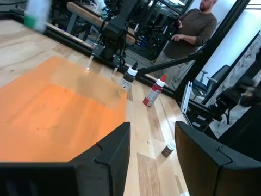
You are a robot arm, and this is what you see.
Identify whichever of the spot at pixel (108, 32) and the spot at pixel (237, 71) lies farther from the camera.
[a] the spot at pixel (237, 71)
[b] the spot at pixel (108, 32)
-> a
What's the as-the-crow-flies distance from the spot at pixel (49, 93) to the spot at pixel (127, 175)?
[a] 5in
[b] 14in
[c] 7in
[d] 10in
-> d
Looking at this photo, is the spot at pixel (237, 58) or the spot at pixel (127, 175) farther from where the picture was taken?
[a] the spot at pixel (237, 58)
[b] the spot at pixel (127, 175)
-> a
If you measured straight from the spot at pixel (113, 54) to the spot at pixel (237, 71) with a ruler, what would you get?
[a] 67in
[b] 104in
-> b
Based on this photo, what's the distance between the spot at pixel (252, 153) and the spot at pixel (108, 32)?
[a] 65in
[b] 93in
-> b
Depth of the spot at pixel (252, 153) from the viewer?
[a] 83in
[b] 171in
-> a
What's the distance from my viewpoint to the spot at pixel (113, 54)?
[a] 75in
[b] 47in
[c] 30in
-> c
